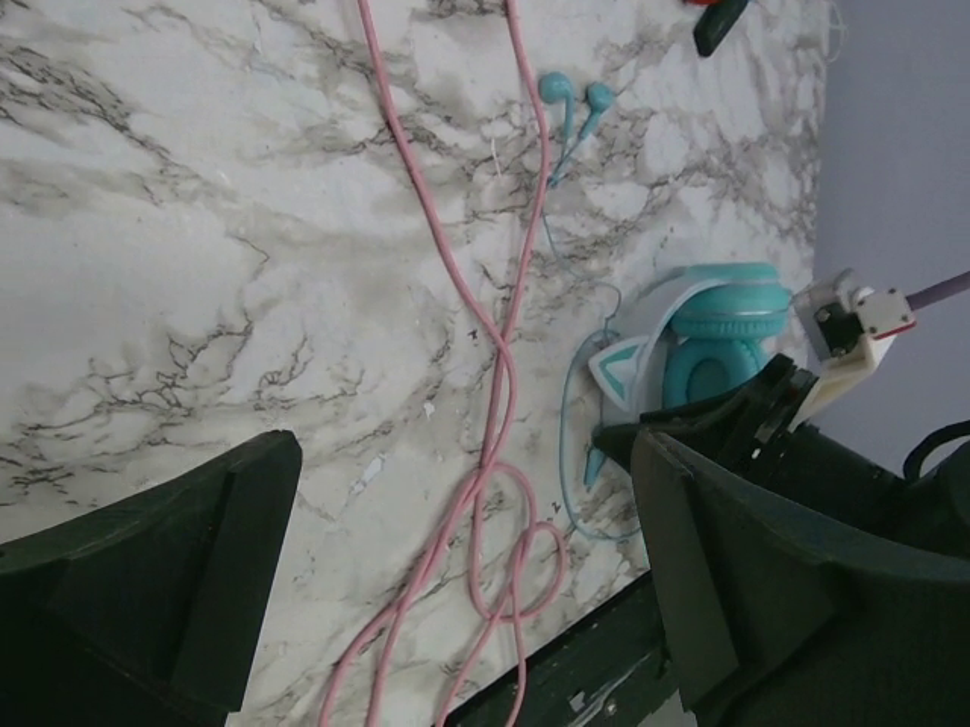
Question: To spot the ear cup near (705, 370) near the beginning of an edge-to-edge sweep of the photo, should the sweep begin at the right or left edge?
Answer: right

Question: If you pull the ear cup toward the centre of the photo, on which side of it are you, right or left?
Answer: left

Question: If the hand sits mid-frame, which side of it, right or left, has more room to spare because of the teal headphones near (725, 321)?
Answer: left

